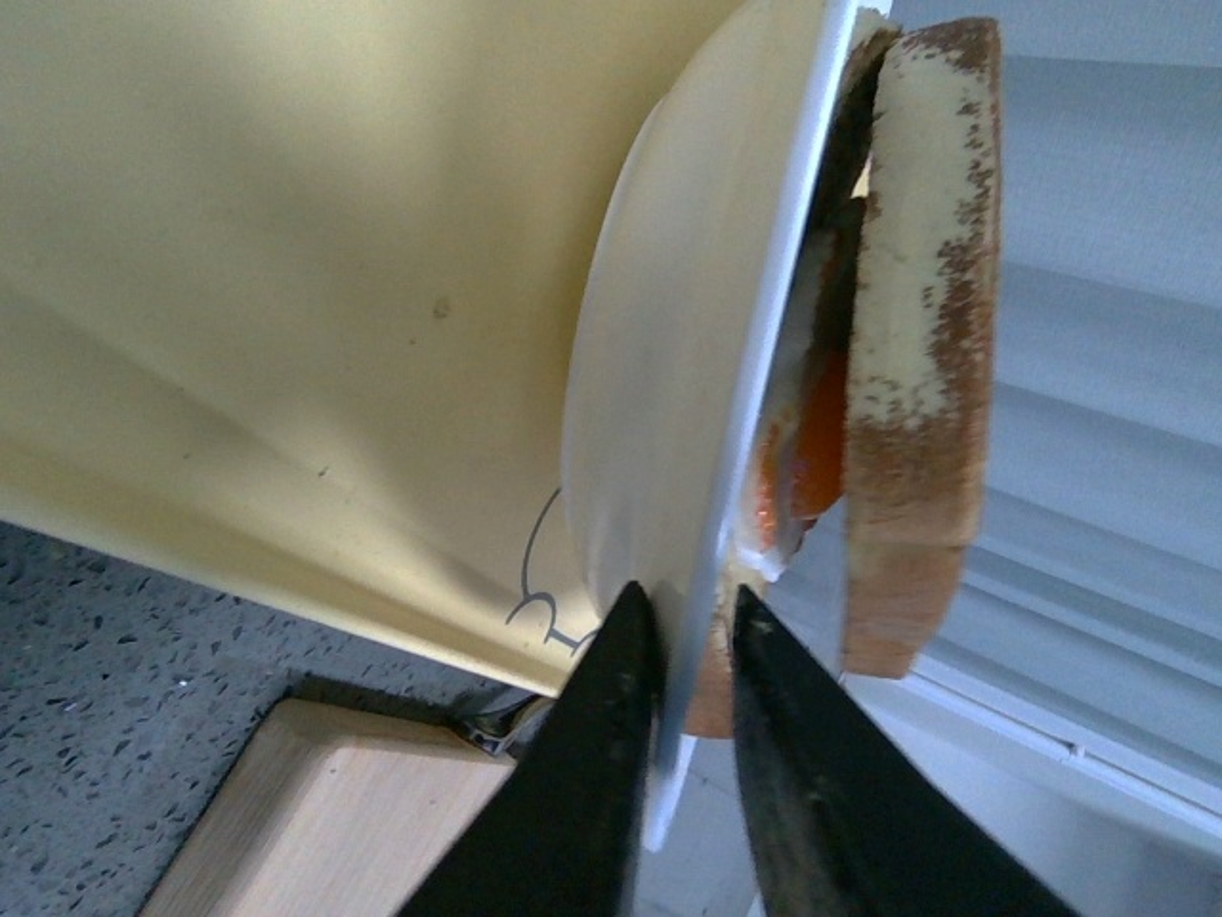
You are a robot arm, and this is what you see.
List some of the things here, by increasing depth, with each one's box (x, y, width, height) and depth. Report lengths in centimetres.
bread slice: [844, 19, 157, 659]; 8.7 cm
sandwich: [685, 10, 316, 727]; 8.8 cm
cream plastic tray: [0, 0, 737, 692]; 10.1 cm
wooden board: [143, 699, 369, 218]; 13.2 cm

